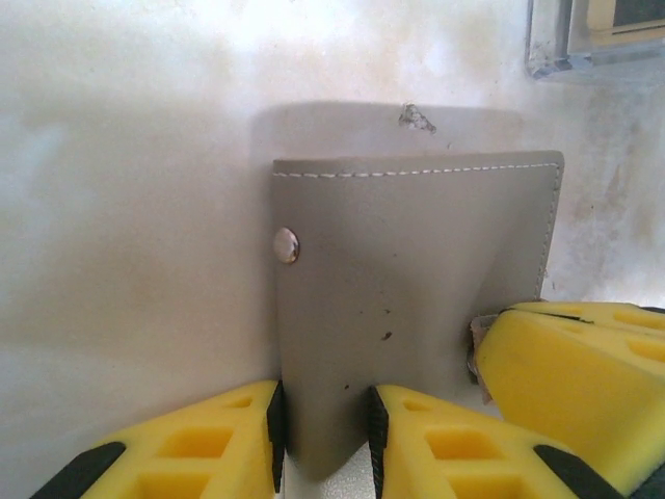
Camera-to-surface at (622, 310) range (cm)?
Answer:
9.7
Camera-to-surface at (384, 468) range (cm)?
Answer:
8.0
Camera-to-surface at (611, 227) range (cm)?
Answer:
17.0
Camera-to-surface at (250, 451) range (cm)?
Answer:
6.2
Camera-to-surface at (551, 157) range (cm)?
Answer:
10.2
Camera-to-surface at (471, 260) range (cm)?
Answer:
9.4
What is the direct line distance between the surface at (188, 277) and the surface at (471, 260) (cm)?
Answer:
6.2
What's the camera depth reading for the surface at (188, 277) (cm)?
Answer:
7.7
